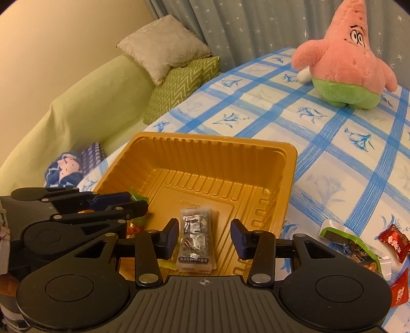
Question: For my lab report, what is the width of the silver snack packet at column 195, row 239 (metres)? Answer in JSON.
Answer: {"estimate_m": 0.039}

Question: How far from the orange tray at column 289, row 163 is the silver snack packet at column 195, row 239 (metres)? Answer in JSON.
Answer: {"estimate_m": 0.139}

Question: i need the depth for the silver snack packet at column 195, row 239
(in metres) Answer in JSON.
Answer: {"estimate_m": 0.222}

